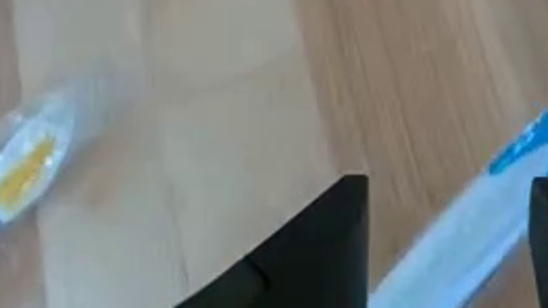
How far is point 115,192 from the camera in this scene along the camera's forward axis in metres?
0.182

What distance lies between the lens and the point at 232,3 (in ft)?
0.556

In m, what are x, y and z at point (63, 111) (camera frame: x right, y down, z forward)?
(-0.056, -0.012, 0.195)

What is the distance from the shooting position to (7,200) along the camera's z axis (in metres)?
0.200

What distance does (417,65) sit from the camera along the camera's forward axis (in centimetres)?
14.2

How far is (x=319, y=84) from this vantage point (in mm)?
154

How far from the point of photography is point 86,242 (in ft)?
0.608

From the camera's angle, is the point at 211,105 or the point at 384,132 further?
the point at 211,105

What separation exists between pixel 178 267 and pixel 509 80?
3.51 inches

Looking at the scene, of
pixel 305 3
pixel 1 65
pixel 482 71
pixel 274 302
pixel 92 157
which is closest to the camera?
pixel 274 302

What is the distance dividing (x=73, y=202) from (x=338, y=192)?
0.360 feet

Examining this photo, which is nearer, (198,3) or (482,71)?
(482,71)

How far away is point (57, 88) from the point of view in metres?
0.198

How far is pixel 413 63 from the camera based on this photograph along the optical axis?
0.468ft

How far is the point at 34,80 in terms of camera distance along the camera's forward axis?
0.665 ft

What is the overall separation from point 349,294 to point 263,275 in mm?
16

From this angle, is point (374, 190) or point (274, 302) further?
point (374, 190)

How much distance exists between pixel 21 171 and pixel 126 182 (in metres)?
0.035

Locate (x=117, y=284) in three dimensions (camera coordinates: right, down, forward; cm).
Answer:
(-3.7, 3.1, 17.8)

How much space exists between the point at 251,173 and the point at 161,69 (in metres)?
0.039

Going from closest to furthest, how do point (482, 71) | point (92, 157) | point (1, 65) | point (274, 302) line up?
point (274, 302) < point (482, 71) < point (92, 157) < point (1, 65)

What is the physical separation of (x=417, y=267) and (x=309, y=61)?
53 millimetres

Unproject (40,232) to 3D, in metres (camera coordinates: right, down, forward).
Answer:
(-0.060, 0.020, 0.194)
